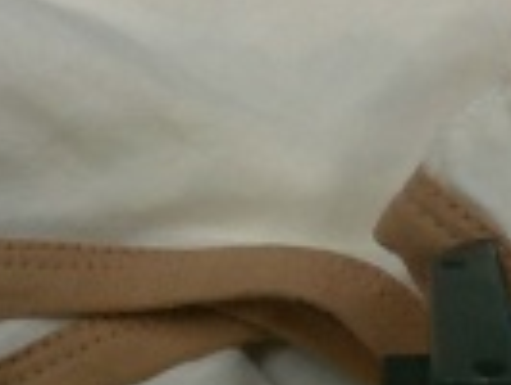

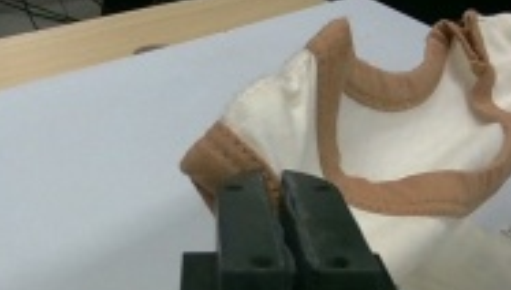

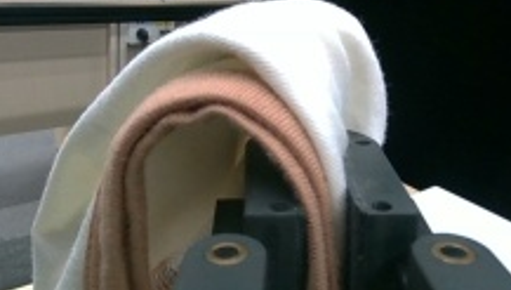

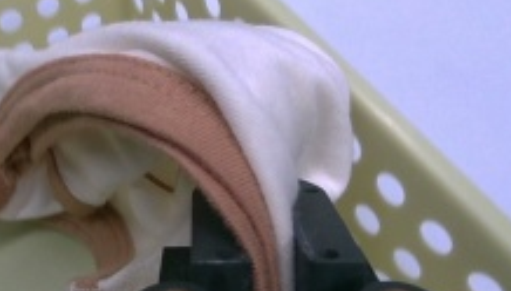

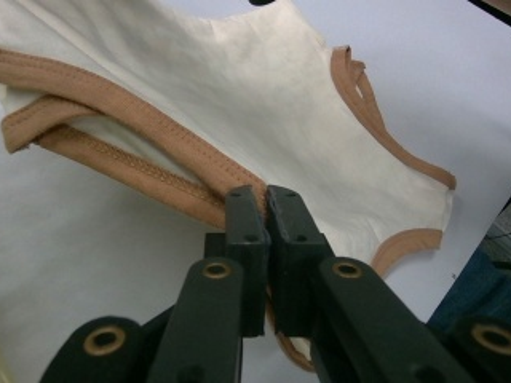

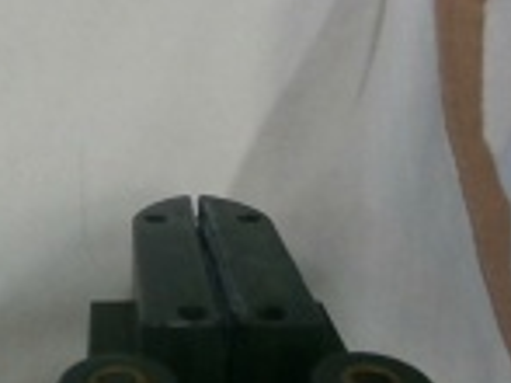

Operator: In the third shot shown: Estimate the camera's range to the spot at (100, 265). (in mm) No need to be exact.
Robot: The spot at (100, 265) sits 102mm from the camera.
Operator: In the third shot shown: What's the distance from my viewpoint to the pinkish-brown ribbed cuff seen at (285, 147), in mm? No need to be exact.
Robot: Looking through the camera, the pinkish-brown ribbed cuff seen at (285, 147) is about 86mm away.
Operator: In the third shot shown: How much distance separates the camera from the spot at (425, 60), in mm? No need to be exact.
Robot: The spot at (425, 60) is at a depth of 1370mm.
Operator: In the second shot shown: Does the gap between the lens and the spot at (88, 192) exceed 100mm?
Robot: Yes.
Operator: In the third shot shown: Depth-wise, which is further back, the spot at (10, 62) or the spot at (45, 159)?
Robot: Of the spot at (10, 62) and the spot at (45, 159), the one sitting further away is the spot at (45, 159).
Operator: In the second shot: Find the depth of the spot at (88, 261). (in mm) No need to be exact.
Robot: The distance from the camera to the spot at (88, 261) is 260mm.
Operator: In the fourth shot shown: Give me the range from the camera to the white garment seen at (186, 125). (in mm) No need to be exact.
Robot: The camera is separated from the white garment seen at (186, 125) by 89mm.
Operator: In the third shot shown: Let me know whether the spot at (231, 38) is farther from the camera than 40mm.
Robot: Yes.
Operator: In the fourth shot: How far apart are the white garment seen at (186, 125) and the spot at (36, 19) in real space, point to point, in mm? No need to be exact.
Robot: Taking depth into account, the white garment seen at (186, 125) and the spot at (36, 19) are 138mm apart.
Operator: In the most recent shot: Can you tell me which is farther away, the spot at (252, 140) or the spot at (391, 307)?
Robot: Between the spot at (252, 140) and the spot at (391, 307), the greater distance from the camera belongs to the spot at (252, 140).
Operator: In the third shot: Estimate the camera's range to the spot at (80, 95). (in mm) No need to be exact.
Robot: The spot at (80, 95) appears at a camera distance of 1681mm.
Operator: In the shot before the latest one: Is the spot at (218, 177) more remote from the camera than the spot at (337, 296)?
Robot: Yes.
